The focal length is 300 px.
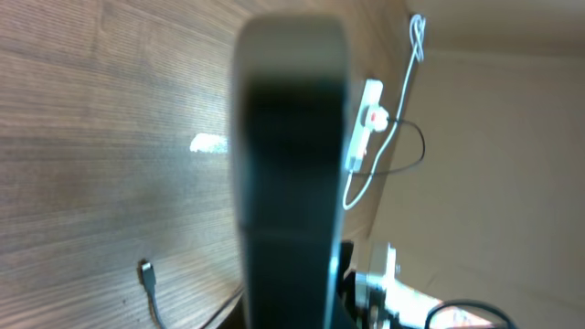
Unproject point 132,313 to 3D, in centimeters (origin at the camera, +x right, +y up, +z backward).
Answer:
(-16.4, -15.1, -30.0)

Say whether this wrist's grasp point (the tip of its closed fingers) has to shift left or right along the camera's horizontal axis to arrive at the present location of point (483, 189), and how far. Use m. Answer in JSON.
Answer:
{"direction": "right", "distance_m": 0.546}

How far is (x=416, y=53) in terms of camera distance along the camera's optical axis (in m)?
0.862

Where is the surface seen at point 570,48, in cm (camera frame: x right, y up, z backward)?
(67.8, 28.5, -71.8)

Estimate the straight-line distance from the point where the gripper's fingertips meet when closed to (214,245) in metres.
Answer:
0.305

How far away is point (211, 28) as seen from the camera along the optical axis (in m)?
0.286

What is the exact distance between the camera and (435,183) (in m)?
0.912

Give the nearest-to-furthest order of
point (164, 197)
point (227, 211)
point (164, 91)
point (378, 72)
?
1. point (164, 91)
2. point (164, 197)
3. point (227, 211)
4. point (378, 72)

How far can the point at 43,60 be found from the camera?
7.46 inches

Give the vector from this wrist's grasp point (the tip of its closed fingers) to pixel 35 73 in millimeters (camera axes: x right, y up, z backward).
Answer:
(-164, 93, -92)

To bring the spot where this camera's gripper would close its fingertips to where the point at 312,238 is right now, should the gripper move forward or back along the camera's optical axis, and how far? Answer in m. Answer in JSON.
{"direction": "back", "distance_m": 0.040}

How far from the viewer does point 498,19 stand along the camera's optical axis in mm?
678

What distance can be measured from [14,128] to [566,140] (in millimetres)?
1038

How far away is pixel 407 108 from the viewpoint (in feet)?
3.134

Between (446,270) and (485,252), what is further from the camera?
(446,270)

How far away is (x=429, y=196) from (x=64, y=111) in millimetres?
935

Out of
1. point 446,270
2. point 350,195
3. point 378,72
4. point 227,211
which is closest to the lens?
point 227,211

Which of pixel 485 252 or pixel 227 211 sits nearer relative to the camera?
pixel 227 211

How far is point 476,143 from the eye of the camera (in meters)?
0.851

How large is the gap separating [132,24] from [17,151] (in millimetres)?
120

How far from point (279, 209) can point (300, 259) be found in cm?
1.2

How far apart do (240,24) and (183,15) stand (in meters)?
0.071

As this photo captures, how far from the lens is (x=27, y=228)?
0.207 metres

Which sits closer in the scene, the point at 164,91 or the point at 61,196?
the point at 61,196

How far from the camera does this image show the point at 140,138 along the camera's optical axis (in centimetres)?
25.7

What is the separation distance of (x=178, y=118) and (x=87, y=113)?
7.9 centimetres

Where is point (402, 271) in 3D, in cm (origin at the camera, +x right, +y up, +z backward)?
(35.7, -34.7, -96.4)
